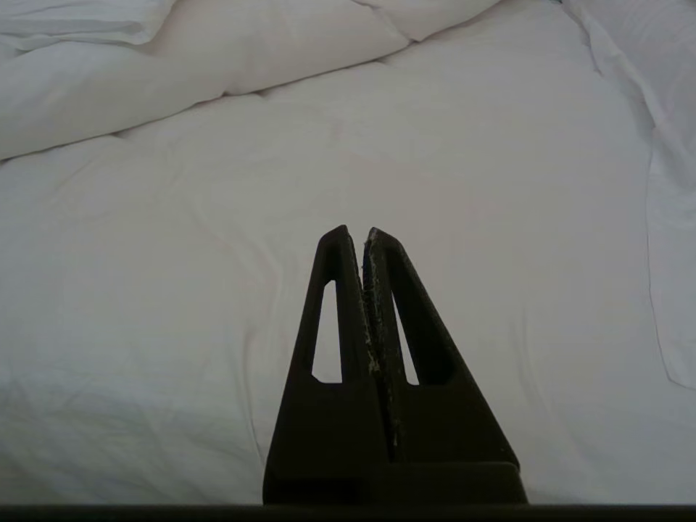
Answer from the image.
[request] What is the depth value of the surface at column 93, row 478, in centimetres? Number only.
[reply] 34.2
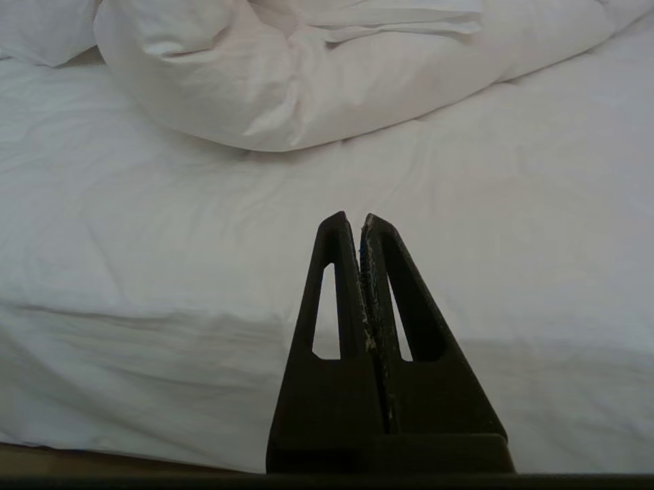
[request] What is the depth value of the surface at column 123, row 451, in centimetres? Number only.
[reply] 49.0
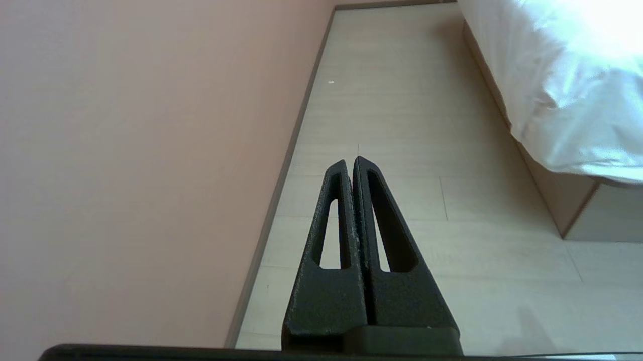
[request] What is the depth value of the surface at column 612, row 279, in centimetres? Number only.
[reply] 83.4
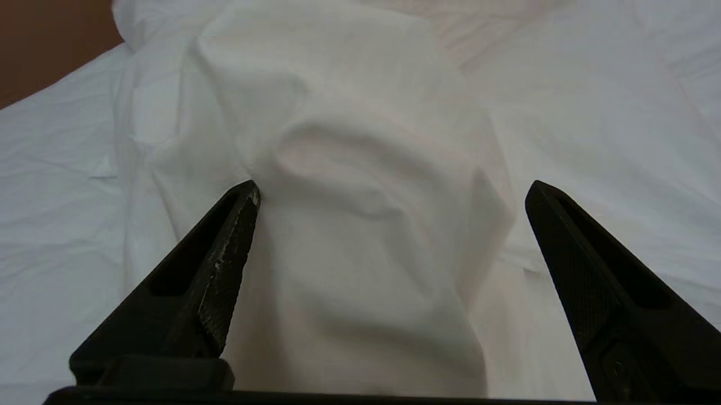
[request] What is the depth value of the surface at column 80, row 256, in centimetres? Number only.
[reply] 43.8
